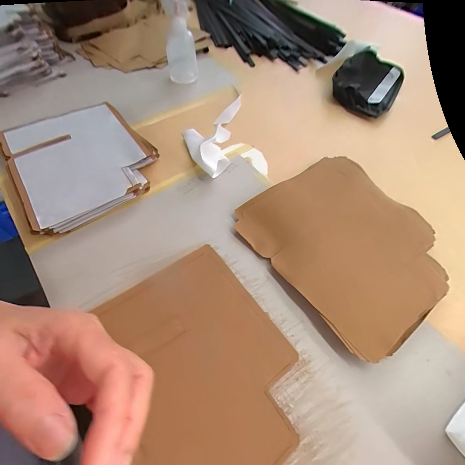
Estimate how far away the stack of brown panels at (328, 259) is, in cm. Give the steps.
Endpoints: (275, 184), (414, 331)
Physical span ≈ 29.7 cm
Span in pixels = √((414 − 275)² + (331 − 184)²) = 202 px
Focal length ≈ 260 px
Depth = focal length × physical span / span in pixels = 260 × 29.7 / 202 = 38.2 cm
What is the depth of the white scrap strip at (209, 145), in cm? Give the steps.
Endpoints: (183, 137), (240, 98)
Physical span ≈ 13.4 cm
Span in pixels = √((240 − 183)² + (137 − 98)²) = 69 px
Depth = focal length × physical span / span in pixels = 260 × 13.4 / 69 = 50.5 cm
